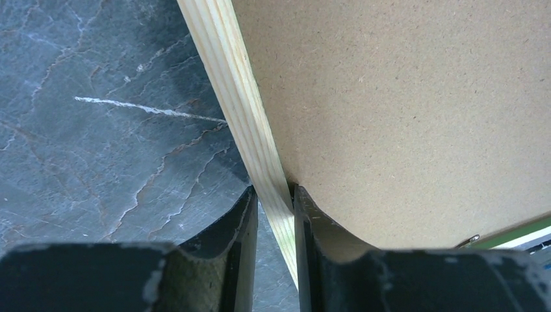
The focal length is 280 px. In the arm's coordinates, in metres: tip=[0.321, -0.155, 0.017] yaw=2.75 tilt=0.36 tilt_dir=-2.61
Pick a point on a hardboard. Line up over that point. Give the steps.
Hardboard: at (404, 84)
Going straight down, the gripper lands at: (276, 191)
Error right in the image ≈ 0.066 m
Error up in the image ≈ 0.051 m
Image right, in the arm's axes = (cos(yaw), sin(yaw)) = (cos(2.75), sin(2.75)) = (-0.924, 0.382)
Image up, in the arm's axes = (-sin(yaw), cos(yaw)) = (-0.382, -0.924)
Move = error right * image right + error up * image up = 0.066 * (-0.924, 0.382) + 0.051 * (-0.382, -0.924) = (-0.080, -0.022) m
New position = tip + move = (0.321, -0.155) + (-0.080, -0.022) = (0.241, -0.177) m
Length of the move = sqrt((-0.080)^2 + (-0.022)^2) = 0.083 m
Lined up already (within 0.02 m)? 0.083 >= 0.02, so no
